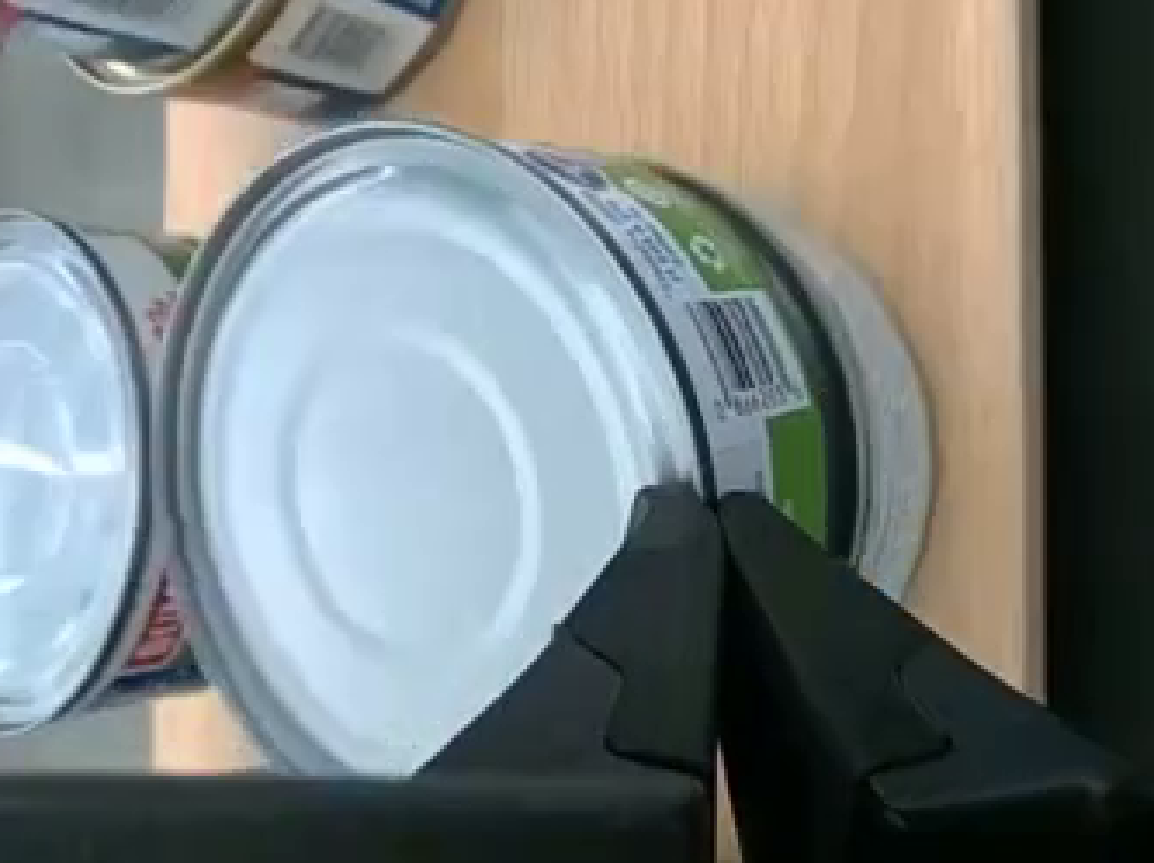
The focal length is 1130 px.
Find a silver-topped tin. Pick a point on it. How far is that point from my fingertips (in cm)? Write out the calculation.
Where the fingertips would meet: at (718, 554), depth ≈ 11.0 cm
Silver-topped tin: at (19, 473), depth ≈ 17.7 cm
Ahead = object depth − fingertip depth = 17.7 − 11.0 = 6.7 cm
Right of the fingertips ≈ -10.4 cm
Down from the fingertips ≈ -0.1 cm
Total distance = √(ahead² + right² + down²) = √(6.7² + (-10.4)² + (-0.1)²) = 12.4 cm
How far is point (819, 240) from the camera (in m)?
0.163
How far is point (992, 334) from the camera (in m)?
0.157
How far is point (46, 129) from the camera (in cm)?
187.0
